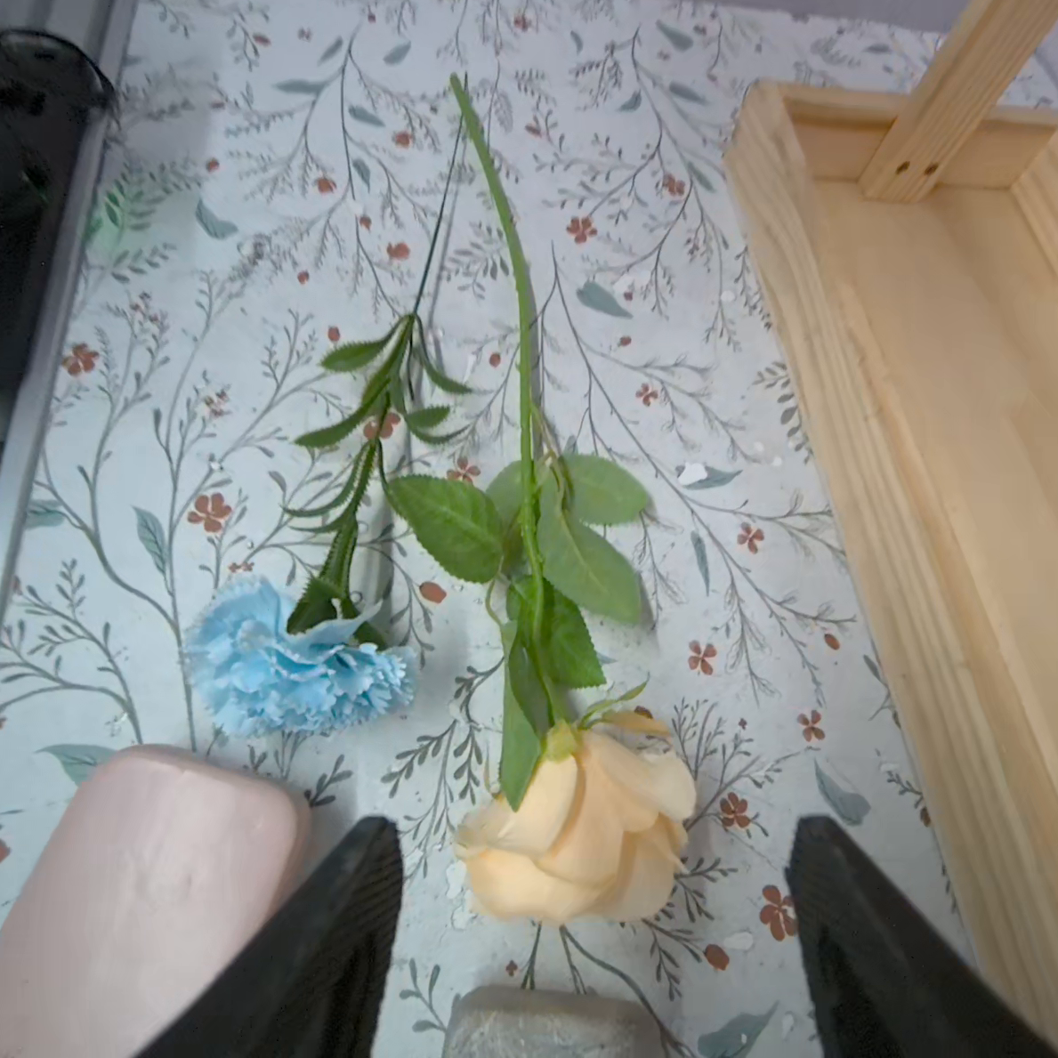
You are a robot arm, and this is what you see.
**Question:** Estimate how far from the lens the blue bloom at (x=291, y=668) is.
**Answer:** Close to 7 inches.

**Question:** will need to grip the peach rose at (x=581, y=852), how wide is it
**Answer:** About 3 inches across.

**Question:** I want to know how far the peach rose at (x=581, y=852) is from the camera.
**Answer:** It's about 7 inches away.

